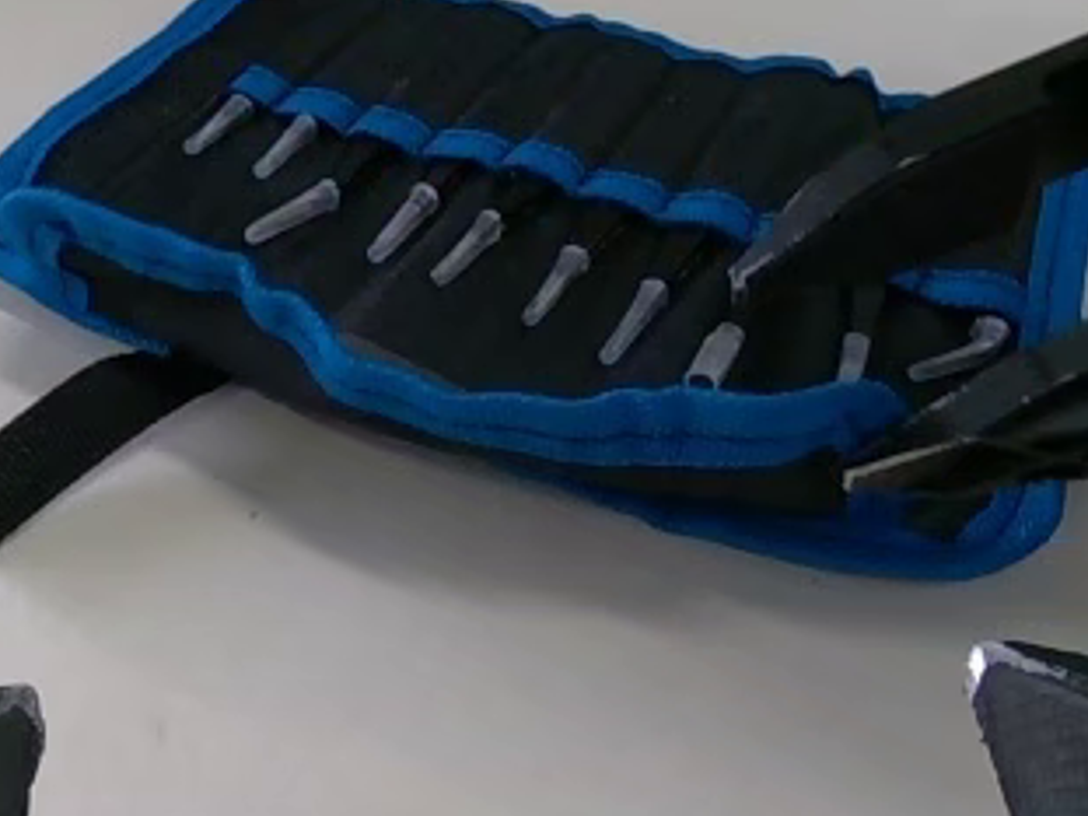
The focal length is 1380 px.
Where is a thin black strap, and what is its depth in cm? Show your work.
Location: (120, 397)
Endpoints: (45, 395), (97, 465)
Apparent span = √((97 − 45)² + (465 − 395)²) = 87 px
Real span ≈ 1.5 cm
Depth = focal length × real span / apparent span = 1380 × 1.5 / 87 = 23.8 cm
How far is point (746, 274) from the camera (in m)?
0.224
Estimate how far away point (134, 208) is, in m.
0.258
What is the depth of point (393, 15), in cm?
31.5
